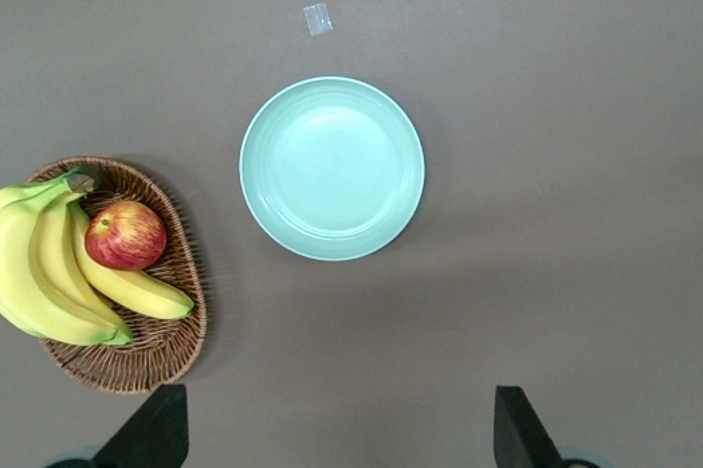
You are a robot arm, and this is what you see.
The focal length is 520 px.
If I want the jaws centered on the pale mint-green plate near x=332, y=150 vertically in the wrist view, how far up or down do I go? 80 millimeters up
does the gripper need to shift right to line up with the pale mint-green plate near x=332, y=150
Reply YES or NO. NO
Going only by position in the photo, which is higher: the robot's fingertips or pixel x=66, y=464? the robot's fingertips
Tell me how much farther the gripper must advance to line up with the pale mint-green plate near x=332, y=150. 415 millimeters
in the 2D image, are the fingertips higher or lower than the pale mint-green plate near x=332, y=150 lower
